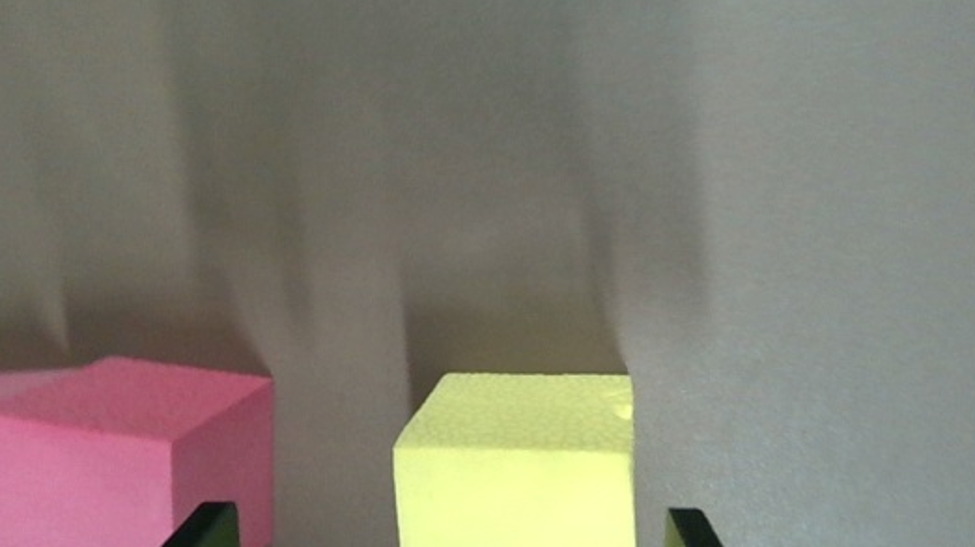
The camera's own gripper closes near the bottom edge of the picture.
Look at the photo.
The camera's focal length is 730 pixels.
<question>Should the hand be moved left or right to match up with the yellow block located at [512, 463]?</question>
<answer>right</answer>
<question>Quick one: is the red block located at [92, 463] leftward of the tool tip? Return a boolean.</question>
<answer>true</answer>
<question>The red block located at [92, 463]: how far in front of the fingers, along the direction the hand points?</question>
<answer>1.1 inches</answer>
